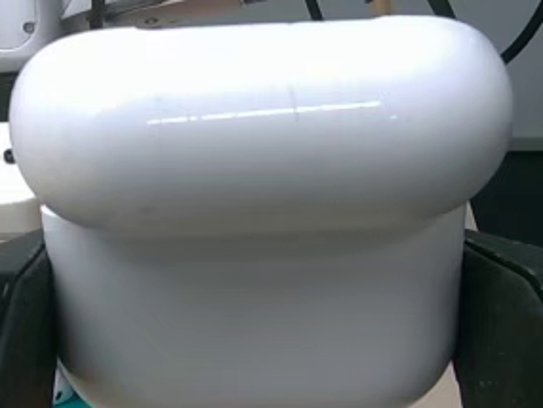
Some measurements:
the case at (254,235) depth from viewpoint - 0.081 meters
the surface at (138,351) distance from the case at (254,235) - 0.020 meters
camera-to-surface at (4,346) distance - 0.068 meters
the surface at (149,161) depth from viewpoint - 0.072 meters
